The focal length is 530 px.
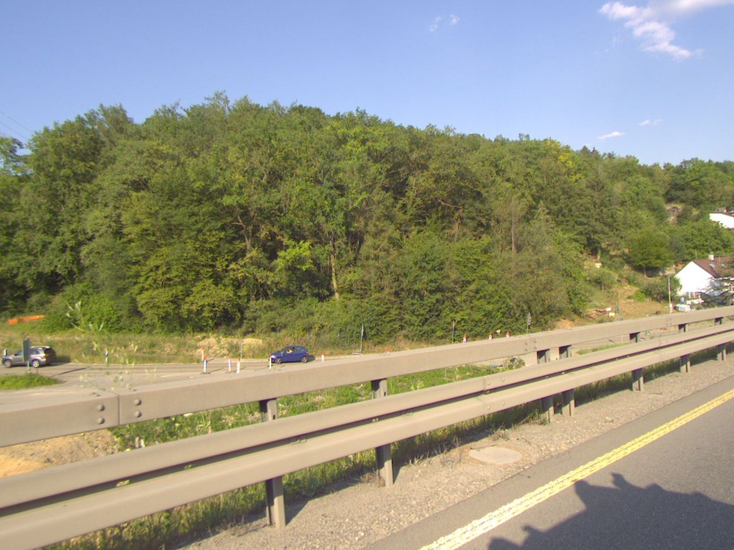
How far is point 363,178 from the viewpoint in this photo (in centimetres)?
5888

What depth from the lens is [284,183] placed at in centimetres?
6140

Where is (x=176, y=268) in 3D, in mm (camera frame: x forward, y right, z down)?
(52038, -18903, -656)

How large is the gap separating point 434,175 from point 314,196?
81.8 ft

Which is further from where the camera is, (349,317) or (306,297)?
(306,297)

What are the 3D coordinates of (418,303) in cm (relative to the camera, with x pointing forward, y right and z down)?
(5660, 533, 290)

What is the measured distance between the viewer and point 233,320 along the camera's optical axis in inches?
2325

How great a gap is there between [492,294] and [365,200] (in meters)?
18.3

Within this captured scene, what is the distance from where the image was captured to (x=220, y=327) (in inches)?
2313

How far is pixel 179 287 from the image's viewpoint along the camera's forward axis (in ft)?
177

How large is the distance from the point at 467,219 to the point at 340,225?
22.0 metres

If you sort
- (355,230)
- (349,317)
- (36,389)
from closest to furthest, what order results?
(36,389), (349,317), (355,230)

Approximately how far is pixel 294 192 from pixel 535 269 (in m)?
29.4

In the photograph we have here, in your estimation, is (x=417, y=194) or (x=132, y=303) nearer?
(x=132, y=303)

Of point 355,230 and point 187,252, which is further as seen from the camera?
point 355,230

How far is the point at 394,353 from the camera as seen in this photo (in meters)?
54.6

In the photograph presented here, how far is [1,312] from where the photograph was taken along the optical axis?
226 feet

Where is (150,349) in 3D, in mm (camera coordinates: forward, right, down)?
(53435, -22162, 7393)

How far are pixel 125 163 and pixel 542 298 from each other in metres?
51.0

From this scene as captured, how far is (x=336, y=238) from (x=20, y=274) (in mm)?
40578

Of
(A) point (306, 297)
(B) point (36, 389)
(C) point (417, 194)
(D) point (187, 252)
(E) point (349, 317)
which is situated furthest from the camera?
(C) point (417, 194)

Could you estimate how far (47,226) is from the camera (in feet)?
209

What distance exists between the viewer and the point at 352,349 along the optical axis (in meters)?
54.8
